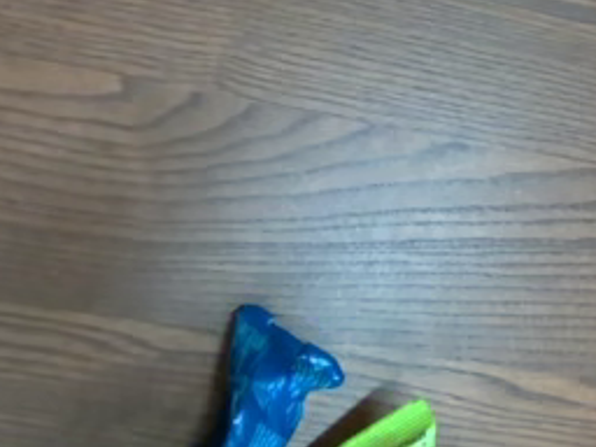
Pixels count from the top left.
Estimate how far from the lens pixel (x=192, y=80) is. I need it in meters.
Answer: 0.402 m.
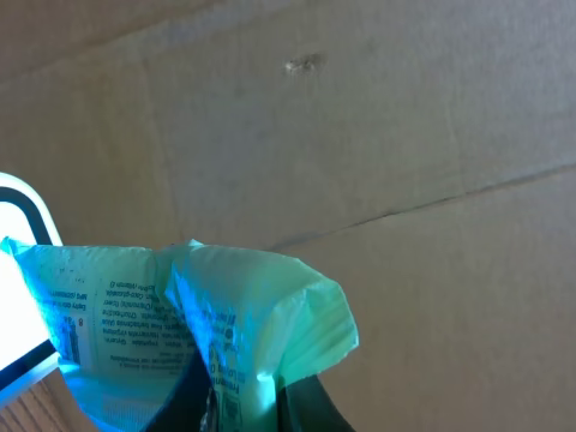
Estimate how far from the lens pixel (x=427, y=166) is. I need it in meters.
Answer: 0.235 m.
